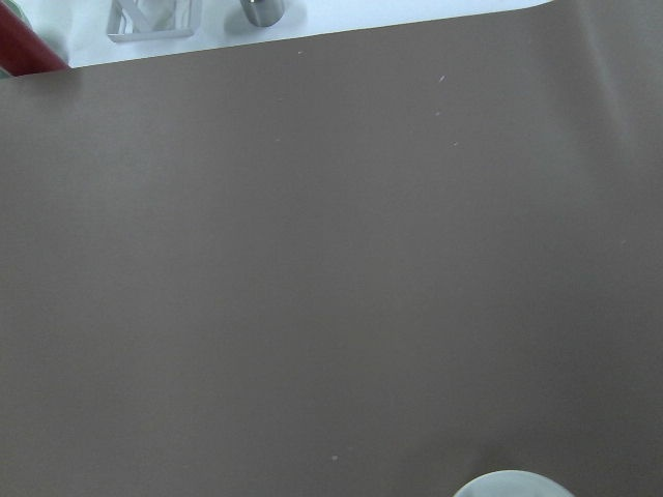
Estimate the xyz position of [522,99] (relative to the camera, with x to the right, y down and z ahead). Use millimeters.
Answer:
(196, -156, 496)

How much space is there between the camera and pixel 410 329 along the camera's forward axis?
1.472ft

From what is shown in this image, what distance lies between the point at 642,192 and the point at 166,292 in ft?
1.555

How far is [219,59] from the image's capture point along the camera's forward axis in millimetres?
554

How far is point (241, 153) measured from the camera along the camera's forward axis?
1.702 feet

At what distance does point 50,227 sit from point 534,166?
51.1cm

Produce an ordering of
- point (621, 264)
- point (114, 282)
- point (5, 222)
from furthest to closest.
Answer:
point (5, 222) → point (114, 282) → point (621, 264)

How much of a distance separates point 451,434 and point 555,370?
0.108 meters

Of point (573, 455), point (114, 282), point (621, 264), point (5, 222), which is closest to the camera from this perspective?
point (573, 455)

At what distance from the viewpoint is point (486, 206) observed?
0.471 meters

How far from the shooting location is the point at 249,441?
17.32 inches

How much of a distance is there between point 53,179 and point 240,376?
0.311m

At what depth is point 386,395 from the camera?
43.6 centimetres

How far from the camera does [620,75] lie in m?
0.491

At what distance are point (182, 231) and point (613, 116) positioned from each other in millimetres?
452

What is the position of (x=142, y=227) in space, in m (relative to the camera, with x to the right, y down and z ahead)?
(-0.200, -0.026, 0.510)

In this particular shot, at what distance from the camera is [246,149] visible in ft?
1.705

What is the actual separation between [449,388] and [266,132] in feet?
1.052

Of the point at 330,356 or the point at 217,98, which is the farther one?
the point at 217,98

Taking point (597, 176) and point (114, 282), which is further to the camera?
point (114, 282)

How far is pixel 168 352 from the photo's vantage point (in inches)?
18.55

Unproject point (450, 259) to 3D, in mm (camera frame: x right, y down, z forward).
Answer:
(113, 8, 461)

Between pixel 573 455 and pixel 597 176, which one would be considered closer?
pixel 573 455
